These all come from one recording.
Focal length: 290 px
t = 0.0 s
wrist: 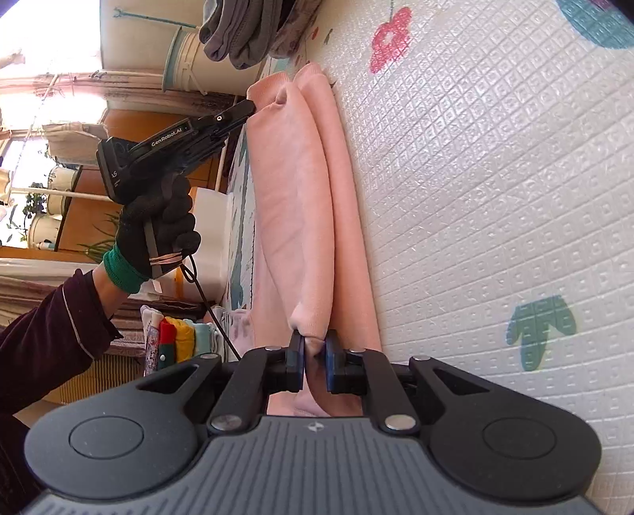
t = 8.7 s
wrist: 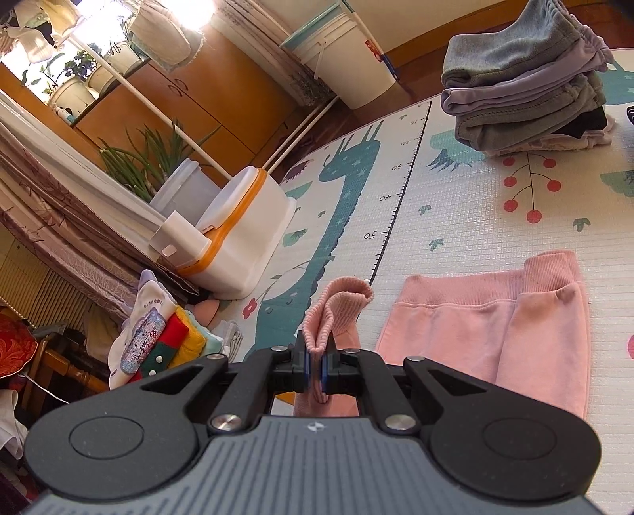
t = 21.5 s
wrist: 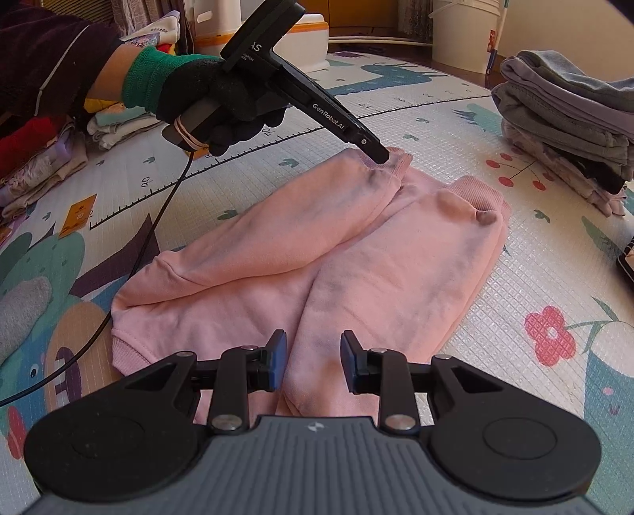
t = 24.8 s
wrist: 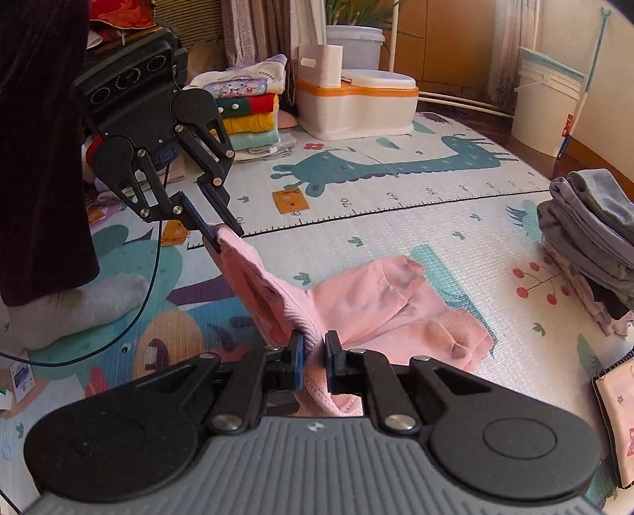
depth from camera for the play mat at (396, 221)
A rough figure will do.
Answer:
0.51 meters.
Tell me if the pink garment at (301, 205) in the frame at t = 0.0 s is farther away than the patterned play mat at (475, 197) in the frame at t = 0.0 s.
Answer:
Yes.
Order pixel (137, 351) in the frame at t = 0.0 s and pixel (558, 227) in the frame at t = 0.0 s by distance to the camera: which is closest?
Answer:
Pixel (558, 227) in the frame at t = 0.0 s.
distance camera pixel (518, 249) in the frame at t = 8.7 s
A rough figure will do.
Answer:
0.30 meters.
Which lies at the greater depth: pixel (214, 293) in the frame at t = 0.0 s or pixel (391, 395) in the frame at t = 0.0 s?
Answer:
Pixel (214, 293) in the frame at t = 0.0 s.
